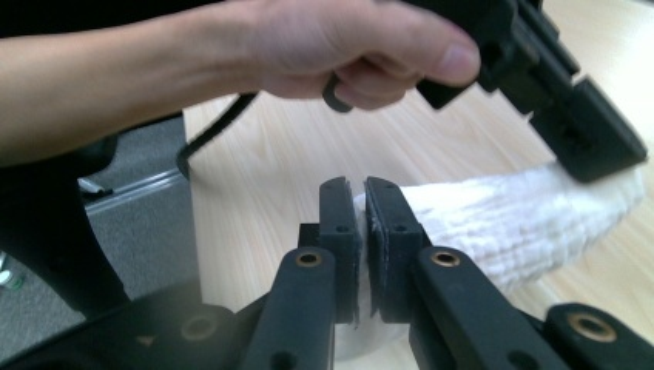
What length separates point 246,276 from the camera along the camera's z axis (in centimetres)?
23.7

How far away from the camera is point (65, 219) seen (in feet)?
1.114

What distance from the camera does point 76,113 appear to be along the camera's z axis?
215mm

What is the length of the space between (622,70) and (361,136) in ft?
0.921

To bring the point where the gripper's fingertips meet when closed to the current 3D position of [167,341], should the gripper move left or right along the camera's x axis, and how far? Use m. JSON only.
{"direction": "left", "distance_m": 0.034}

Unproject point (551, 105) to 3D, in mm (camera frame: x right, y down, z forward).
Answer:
(96, -34, 142)

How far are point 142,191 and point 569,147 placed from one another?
1436 mm

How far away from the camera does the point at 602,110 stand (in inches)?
5.21

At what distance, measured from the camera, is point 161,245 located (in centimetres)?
112.5

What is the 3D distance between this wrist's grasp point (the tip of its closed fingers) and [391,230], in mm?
36

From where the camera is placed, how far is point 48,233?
1.113ft

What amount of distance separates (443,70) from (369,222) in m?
0.081

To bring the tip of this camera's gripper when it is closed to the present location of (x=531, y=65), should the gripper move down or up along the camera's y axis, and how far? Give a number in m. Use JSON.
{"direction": "up", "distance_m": 0.053}

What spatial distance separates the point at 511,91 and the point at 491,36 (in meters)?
0.025

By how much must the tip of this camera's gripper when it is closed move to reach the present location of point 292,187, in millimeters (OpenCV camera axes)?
(-38, -4, 178)

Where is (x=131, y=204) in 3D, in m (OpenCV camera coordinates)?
(-0.746, 0.076, 1.280)

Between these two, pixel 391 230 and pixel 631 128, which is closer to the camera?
pixel 391 230

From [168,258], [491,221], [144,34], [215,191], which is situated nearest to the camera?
[491,221]

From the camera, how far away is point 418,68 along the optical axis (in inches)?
5.62

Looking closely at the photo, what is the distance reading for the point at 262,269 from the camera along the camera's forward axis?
23.9cm

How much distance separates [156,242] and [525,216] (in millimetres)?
1217

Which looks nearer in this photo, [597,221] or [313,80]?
[597,221]

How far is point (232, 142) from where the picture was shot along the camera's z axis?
346mm

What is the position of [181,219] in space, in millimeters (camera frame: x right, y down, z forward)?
(-517, 125, 1191)

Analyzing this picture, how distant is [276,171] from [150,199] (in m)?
1.165

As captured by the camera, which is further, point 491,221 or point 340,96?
point 340,96

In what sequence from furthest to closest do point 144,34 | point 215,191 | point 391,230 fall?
1. point 215,191
2. point 144,34
3. point 391,230
